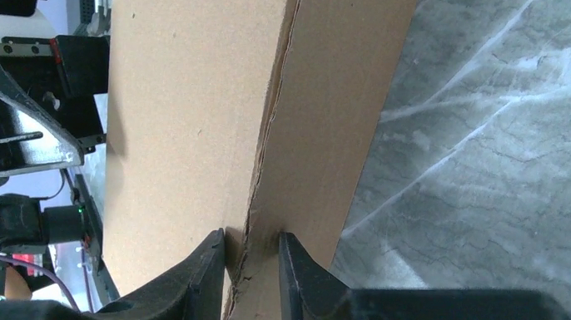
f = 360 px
The Euclidean distance from the gripper fingertips to the box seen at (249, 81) is 6.3 cm.
